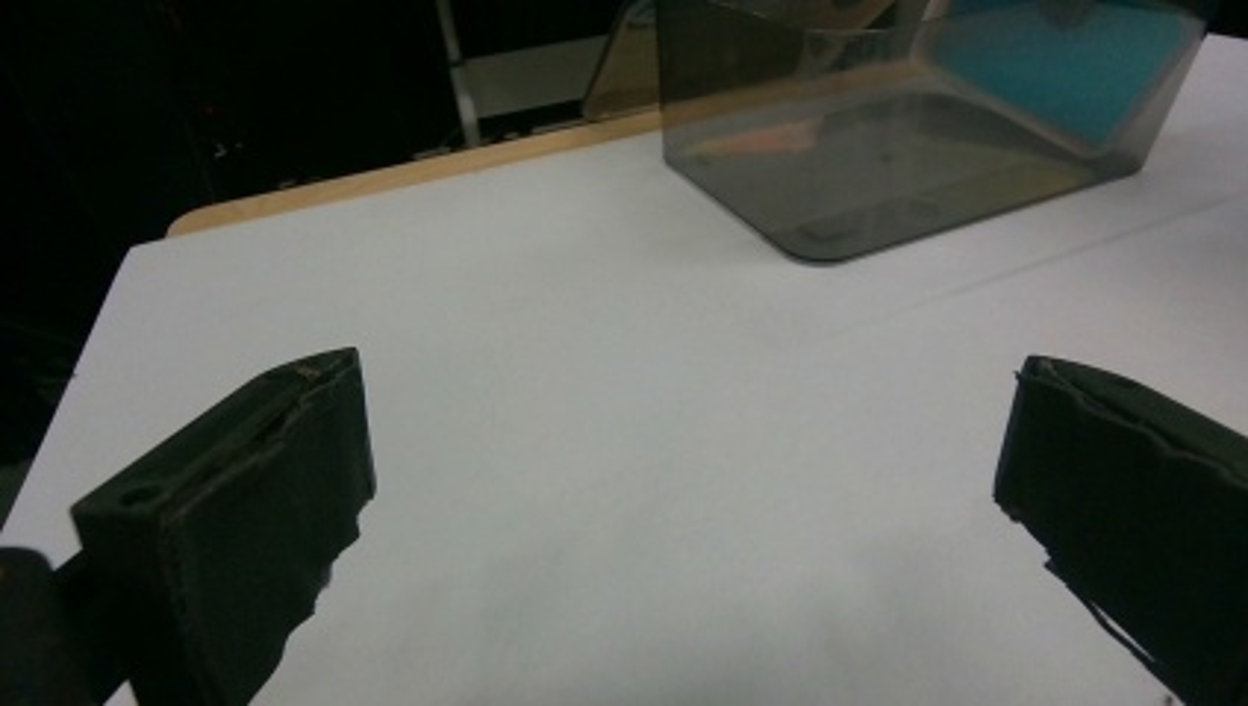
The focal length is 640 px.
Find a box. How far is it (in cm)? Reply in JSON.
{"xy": [916, 133], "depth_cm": 26.6}
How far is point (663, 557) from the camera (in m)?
0.181
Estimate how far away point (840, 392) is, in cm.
22.8
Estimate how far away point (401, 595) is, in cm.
17.8
